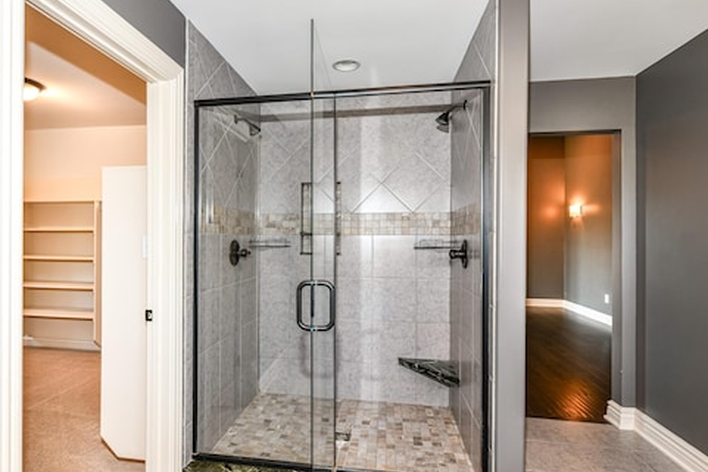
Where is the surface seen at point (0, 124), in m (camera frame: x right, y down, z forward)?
(-0.94, -0.30, 1.04)

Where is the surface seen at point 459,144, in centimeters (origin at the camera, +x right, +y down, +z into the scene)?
(71, -62, 292)

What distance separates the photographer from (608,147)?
6.35m

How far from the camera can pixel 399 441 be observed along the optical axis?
8.82 ft

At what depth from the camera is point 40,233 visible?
488cm

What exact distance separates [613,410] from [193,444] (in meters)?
2.90

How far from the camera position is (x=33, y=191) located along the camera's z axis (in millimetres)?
4697

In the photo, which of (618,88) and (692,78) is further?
(618,88)

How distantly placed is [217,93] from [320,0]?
2.78 ft

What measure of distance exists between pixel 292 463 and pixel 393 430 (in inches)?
46.1

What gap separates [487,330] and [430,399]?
151 cm

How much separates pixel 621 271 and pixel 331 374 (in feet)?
7.37

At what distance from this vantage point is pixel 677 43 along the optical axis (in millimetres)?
2645

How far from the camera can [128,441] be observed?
96.6 inches

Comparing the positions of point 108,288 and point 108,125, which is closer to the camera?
point 108,288

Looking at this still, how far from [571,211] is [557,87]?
17.2 feet

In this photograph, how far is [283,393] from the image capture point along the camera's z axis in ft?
5.69

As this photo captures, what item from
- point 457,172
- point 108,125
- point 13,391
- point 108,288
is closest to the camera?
point 13,391

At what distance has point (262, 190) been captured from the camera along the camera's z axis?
1.79m

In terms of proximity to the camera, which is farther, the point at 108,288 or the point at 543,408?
the point at 543,408

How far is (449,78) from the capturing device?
3101 millimetres

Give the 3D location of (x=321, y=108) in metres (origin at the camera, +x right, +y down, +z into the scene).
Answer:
(-0.16, -0.61, 1.99)

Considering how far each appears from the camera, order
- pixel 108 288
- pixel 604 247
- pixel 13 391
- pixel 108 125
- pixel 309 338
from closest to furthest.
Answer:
pixel 13 391, pixel 309 338, pixel 108 288, pixel 108 125, pixel 604 247
